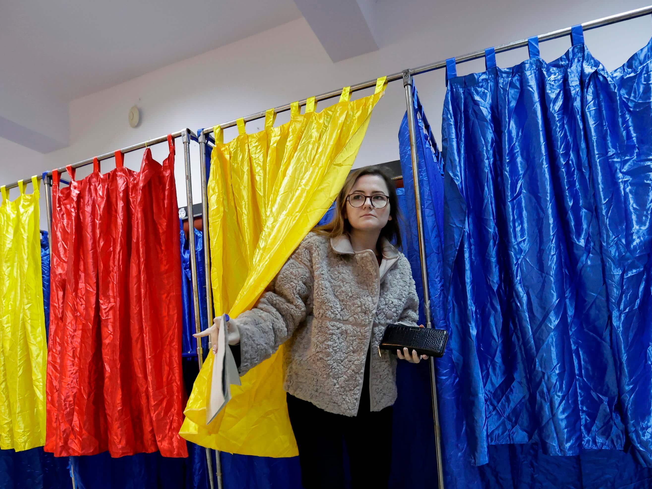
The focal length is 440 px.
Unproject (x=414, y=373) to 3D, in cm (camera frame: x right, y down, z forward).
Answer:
(38, 55, 187)

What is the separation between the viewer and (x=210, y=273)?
1869 millimetres

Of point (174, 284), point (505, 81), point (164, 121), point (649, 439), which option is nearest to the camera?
point (649, 439)

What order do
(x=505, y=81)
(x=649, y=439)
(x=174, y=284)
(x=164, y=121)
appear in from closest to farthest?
1. (x=649, y=439)
2. (x=505, y=81)
3. (x=174, y=284)
4. (x=164, y=121)

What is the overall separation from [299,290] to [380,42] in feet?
6.88

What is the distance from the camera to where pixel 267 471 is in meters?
1.77

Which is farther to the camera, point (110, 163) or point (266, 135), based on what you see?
point (110, 163)

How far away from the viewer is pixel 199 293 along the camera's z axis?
2243 mm

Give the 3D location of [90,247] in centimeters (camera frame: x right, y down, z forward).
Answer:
(-107, 1, 200)

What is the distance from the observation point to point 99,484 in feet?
6.99

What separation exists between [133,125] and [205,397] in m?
2.94

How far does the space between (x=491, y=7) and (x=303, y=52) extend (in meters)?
1.23

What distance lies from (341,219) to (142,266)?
0.93 meters

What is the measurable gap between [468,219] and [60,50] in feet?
10.8

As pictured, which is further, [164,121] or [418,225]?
[164,121]

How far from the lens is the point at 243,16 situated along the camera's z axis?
3.03m

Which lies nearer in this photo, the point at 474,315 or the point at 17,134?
the point at 474,315

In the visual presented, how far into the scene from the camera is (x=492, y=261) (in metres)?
1.45

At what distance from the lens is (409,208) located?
1.63 meters

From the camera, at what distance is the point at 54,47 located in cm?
319

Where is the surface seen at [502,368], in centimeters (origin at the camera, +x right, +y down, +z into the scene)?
(59, 41, 146)

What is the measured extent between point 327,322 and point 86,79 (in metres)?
3.41

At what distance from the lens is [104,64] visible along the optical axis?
3.44m
